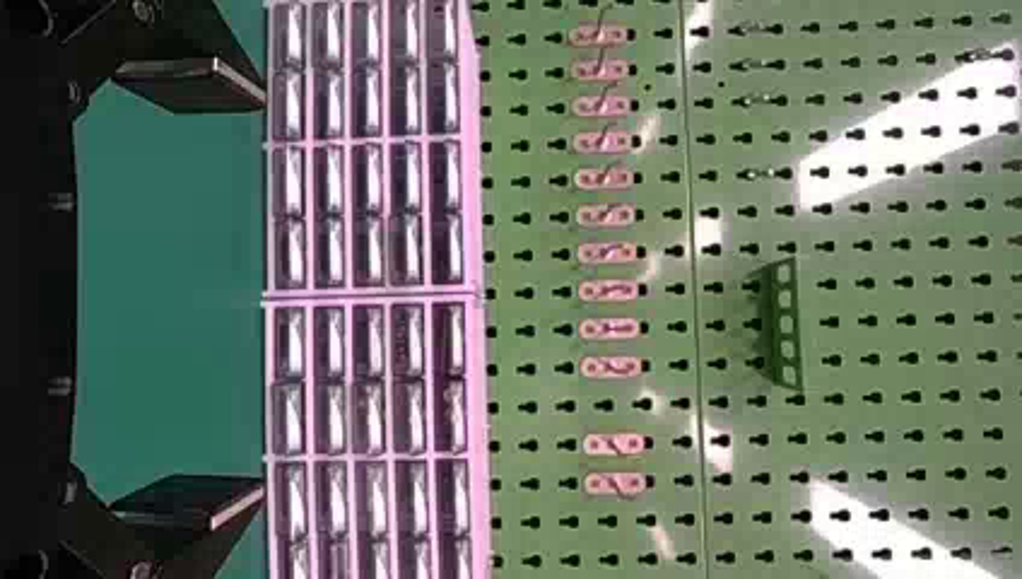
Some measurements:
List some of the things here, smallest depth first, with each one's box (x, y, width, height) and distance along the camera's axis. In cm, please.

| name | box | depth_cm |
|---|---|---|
| pink drawer organizer | [263, 0, 226, 579] | 52.7 |
| green pegboard | [475, 0, 547, 579] | 65.1 |
| pink pegboard hook | [583, 473, 63, 26] | 66.6 |
| pink pegboard hook | [583, 432, 63, 24] | 66.9 |
| pink pegboard hook | [581, 357, 63, 22] | 67.8 |
| pink pegboard hook | [578, 318, 63, 22] | 68.2 |
| pink pegboard hook | [578, 280, 63, 22] | 68.5 |
| pink pegboard hook | [578, 241, 63, 24] | 68.6 |
| pink pegboard hook | [576, 203, 60, 24] | 69.0 |
| pink pegboard hook | [569, 2, 60, 46] | 69.3 |
| pink pegboard hook | [576, 162, 58, 29] | 69.3 |
| pink pegboard hook | [574, 123, 58, 31] | 69.6 |
| pink pegboard hook | [571, 82, 61, 36] | 69.9 |
| pink pegboard hook | [571, 46, 58, 36] | 70.2 |

